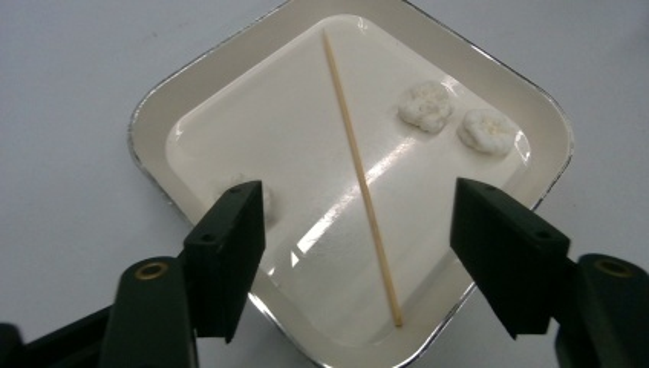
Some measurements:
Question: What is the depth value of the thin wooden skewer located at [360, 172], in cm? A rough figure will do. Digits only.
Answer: 15

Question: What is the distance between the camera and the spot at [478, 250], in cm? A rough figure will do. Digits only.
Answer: 8

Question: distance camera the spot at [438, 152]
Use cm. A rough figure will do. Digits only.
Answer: 15

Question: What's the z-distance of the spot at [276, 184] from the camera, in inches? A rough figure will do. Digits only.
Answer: 6

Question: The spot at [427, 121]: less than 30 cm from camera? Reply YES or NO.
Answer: YES

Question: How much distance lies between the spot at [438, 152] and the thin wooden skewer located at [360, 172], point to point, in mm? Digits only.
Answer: 38

